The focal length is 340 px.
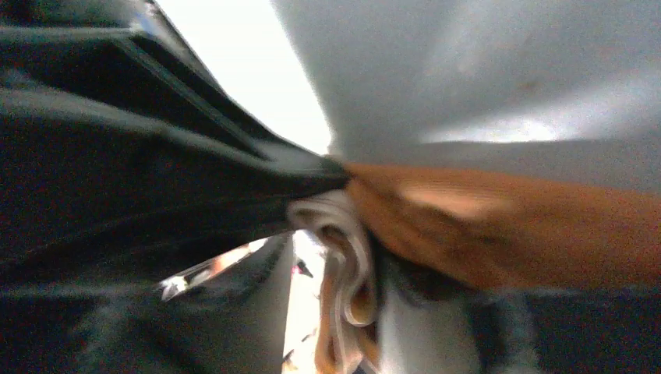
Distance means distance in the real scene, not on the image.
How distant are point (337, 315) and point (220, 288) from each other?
0.053m

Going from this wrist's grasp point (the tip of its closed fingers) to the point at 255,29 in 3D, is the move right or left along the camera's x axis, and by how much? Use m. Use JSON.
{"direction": "left", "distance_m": 0.026}

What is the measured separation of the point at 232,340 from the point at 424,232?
5.5 cm

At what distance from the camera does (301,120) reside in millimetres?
142

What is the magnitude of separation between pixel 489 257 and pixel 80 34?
10.3 cm

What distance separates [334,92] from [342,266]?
0.053 m

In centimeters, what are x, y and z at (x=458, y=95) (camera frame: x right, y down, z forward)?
(2.3, -1.7, 6.0)

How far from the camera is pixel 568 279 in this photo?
2.65 inches

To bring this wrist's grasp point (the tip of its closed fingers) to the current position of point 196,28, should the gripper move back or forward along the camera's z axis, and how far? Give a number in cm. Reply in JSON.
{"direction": "forward", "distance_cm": 2.7}

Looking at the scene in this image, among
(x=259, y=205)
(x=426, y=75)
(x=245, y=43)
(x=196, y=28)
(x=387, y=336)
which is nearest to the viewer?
(x=426, y=75)

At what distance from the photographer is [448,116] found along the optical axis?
0.218 ft

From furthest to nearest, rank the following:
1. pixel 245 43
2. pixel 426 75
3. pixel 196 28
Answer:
pixel 196 28
pixel 245 43
pixel 426 75

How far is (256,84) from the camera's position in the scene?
15.8cm

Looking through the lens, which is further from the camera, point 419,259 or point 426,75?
point 419,259

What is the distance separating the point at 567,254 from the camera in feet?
0.212

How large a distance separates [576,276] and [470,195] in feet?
0.083

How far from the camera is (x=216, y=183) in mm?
70

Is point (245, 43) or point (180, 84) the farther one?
point (245, 43)

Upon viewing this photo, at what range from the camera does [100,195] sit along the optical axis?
0.055 m

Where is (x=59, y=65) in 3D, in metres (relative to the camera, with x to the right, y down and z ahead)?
(-0.055, -0.025, 0.066)

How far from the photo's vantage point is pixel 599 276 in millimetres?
62

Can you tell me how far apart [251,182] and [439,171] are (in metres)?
0.046

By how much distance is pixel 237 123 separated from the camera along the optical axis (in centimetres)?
10.3

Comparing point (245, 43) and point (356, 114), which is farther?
point (245, 43)

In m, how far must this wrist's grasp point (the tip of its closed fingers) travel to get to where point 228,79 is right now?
0.110

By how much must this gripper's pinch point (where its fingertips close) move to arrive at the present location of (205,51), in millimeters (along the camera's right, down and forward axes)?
(-73, -97, 43)

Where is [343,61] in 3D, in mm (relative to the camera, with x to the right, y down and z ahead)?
(3, -32, 84)
